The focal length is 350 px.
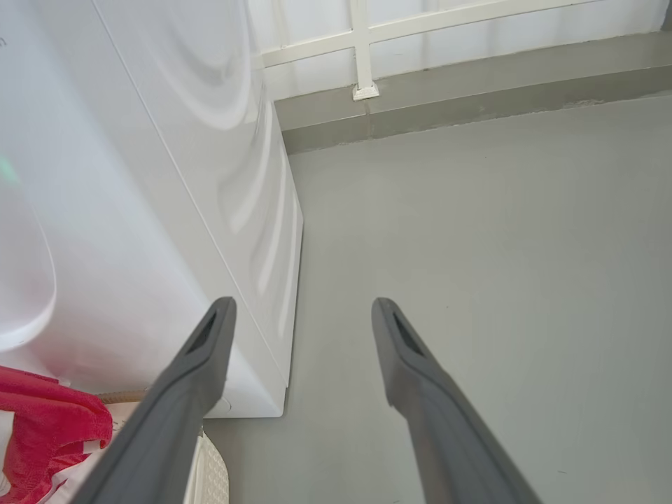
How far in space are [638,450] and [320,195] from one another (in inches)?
29.20

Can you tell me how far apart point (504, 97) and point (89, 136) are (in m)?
1.09

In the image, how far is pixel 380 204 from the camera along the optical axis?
844 mm

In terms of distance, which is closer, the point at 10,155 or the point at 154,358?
the point at 10,155

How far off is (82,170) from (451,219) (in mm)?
696

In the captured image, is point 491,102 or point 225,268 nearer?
point 225,268

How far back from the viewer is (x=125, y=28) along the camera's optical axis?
0.21 metres

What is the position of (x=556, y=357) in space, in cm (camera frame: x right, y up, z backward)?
(31.2, -15.0, -50.9)

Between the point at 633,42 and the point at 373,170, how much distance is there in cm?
91.0

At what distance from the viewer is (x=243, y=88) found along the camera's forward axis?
0.47 m

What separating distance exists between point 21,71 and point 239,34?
1.277 ft

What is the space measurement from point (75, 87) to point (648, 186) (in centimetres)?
96.8

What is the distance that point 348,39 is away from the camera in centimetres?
104.1

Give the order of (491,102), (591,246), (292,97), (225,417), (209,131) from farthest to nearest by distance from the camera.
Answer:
(292,97)
(491,102)
(591,246)
(225,417)
(209,131)

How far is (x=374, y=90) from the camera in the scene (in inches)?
43.28

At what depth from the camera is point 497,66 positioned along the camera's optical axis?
3.743 ft

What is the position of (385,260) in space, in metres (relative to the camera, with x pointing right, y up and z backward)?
(0.097, -0.019, -0.703)

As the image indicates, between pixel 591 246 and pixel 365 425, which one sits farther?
pixel 591 246

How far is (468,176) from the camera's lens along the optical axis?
2.879 feet

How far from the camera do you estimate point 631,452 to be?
16.12 inches

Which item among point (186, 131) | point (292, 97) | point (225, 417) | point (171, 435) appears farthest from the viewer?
point (292, 97)

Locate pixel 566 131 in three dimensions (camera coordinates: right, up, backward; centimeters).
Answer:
(58.8, 30.8, -96.6)

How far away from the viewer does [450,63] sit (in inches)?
48.88
